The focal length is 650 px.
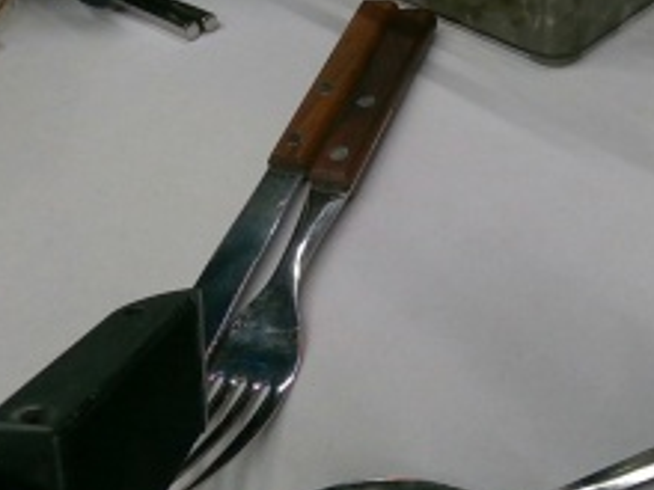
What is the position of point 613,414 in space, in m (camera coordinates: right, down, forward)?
(0.063, 0.037, 0.134)

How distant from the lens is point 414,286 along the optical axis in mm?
171

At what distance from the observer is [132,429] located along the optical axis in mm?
74

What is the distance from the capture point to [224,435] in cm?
15.1

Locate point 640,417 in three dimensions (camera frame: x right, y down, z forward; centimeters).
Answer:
(6.8, 3.7, 13.2)

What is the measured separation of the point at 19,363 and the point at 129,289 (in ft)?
0.112

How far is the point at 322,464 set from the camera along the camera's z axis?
142mm

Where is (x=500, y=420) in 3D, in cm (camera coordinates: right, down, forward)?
(3.9, 3.9, 13.9)

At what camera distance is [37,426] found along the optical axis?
6.2 cm

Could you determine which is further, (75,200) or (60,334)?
(75,200)

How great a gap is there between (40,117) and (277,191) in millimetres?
127

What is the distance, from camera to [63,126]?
0.866ft

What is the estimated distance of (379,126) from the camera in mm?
208

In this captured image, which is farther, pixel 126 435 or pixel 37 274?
pixel 37 274

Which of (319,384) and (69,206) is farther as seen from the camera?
(69,206)

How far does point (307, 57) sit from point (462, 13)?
6.3cm

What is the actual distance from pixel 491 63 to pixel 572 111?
0.132 feet

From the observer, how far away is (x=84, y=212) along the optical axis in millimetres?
223

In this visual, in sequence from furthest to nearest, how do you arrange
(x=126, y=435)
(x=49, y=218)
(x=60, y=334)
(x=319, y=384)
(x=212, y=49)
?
(x=212, y=49) > (x=49, y=218) > (x=60, y=334) > (x=319, y=384) > (x=126, y=435)

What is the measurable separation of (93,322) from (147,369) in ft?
0.388

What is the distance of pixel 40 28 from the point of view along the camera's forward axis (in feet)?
1.087

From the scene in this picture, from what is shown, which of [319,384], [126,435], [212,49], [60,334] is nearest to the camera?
[126,435]

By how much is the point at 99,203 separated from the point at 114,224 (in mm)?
14
